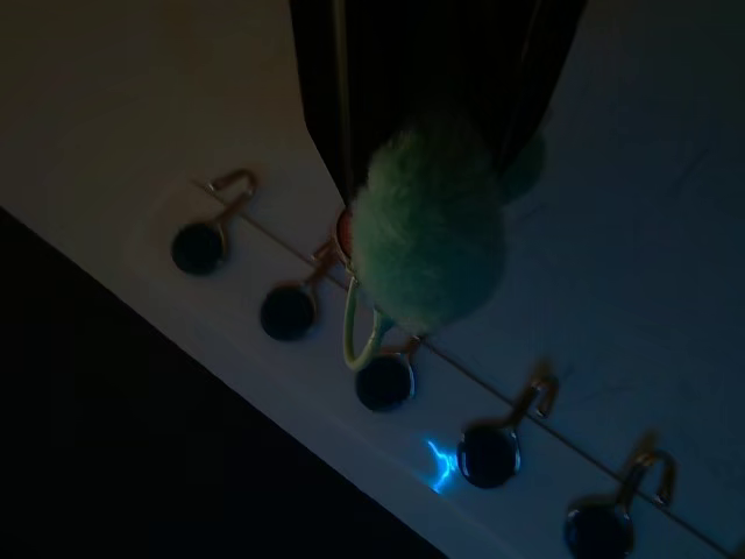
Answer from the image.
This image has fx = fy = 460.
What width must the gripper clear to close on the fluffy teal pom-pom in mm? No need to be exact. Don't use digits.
Twenty-three millimetres.
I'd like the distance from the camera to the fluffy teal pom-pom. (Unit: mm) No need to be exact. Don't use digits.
Sixty-nine millimetres.
